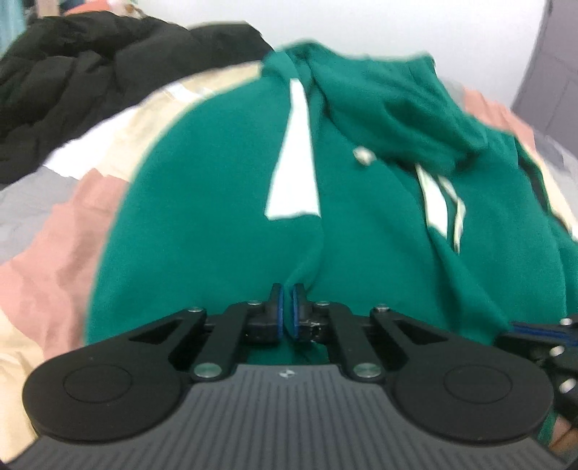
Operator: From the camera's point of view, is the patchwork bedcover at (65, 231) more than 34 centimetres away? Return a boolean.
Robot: false
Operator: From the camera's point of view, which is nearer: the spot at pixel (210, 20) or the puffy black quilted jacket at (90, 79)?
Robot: the puffy black quilted jacket at (90, 79)
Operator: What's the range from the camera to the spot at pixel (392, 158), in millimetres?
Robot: 287 millimetres
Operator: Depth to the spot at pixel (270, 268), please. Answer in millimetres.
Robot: 173 millimetres
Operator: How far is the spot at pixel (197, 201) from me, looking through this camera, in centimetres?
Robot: 19.8 centimetres
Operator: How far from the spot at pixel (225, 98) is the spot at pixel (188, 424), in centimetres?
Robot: 31.3 centimetres
